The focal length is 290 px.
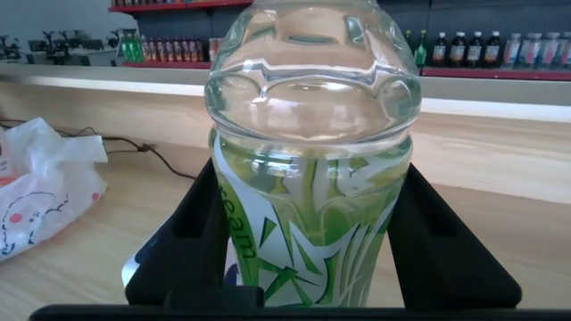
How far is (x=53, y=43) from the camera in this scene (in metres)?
3.404

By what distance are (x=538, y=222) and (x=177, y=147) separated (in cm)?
65.4

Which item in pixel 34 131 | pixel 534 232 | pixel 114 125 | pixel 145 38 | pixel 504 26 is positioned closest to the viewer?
pixel 534 232

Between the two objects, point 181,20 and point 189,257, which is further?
point 181,20

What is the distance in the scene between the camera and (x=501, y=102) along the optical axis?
12.91 inches

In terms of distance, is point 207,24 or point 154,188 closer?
point 154,188

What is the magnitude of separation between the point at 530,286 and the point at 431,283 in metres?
0.334

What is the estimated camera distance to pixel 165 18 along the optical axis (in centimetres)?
223.2

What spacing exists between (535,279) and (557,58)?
160.7 cm

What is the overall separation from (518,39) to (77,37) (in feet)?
15.266

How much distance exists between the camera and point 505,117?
1.068 ft

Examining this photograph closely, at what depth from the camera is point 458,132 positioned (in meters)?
0.429

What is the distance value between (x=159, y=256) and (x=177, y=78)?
1.772ft

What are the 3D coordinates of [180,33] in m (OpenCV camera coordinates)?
(-0.790, -1.004, 2.253)

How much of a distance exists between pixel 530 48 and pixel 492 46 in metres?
0.150

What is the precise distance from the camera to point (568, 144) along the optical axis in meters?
0.382

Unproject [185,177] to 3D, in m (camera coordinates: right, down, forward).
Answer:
(-0.181, 0.028, 0.543)

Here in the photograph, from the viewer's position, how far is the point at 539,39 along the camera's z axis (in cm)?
137.4

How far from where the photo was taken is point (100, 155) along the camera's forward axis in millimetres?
510

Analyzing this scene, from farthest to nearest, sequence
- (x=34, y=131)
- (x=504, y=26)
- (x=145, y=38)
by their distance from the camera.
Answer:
(x=145, y=38) → (x=504, y=26) → (x=34, y=131)

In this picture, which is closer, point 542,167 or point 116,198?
point 542,167

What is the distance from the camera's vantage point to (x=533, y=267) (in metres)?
0.324

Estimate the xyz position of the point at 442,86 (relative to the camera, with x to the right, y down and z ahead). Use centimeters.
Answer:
(22.4, -10.7, 40.8)
